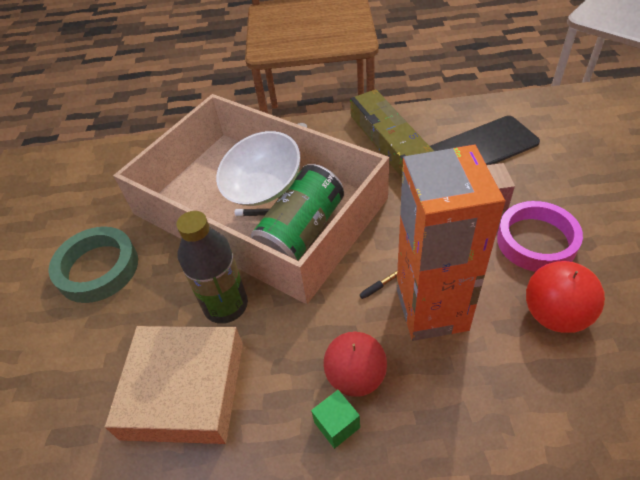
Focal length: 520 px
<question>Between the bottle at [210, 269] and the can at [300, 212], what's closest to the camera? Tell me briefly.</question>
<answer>That's the bottle.</answer>
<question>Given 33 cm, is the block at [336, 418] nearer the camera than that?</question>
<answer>no</answer>
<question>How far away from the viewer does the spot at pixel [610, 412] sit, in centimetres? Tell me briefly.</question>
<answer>The camera is 51.5 cm from the spot at pixel [610, 412].</answer>
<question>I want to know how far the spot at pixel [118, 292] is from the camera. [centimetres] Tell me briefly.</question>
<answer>65.8 cm.</answer>
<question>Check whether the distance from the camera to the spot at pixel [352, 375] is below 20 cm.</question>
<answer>no</answer>
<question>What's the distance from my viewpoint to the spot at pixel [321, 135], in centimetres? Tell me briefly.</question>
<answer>Around 70.3 cm.</answer>
